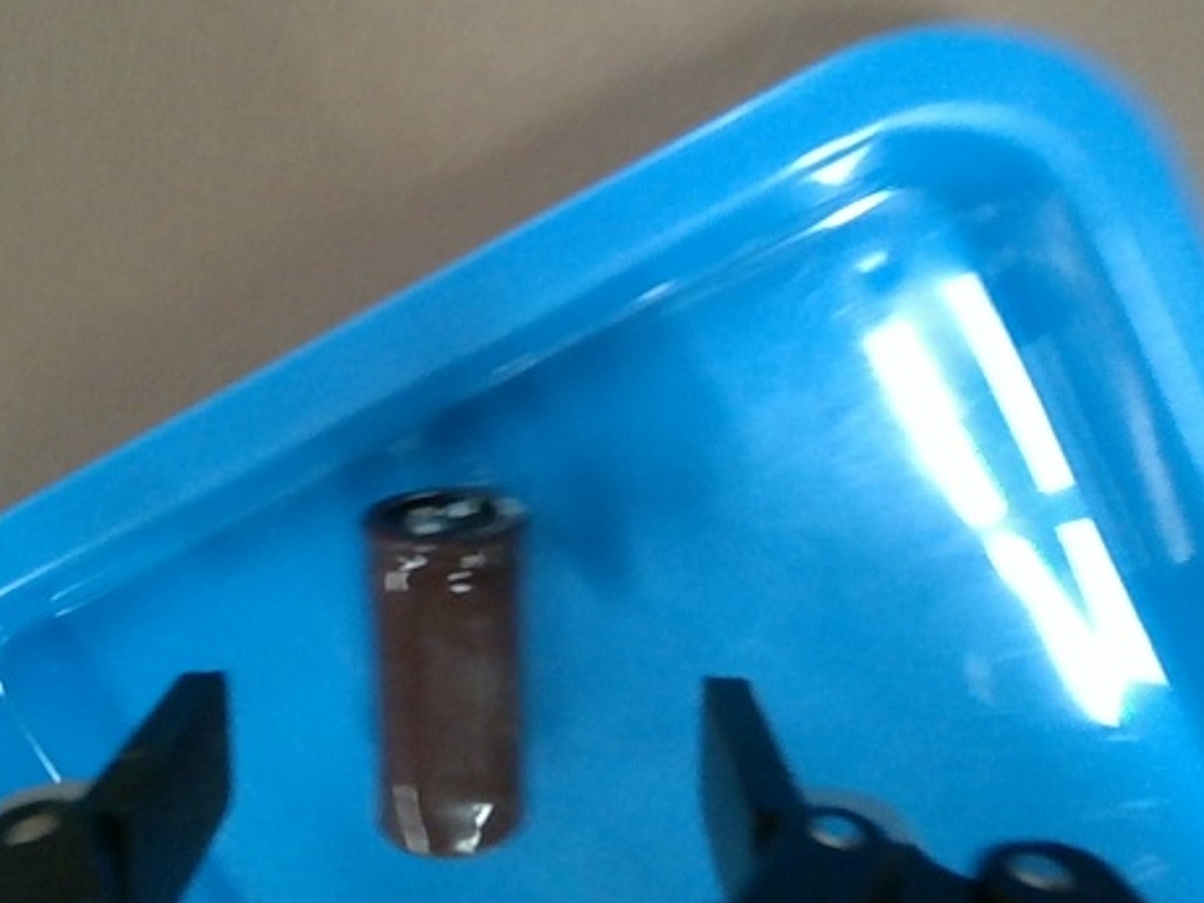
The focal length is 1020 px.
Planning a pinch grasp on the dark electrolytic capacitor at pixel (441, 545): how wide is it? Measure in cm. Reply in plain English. To grasp the dark electrolytic capacitor at pixel (441, 545), the gripper must open about 2.4 centimetres.
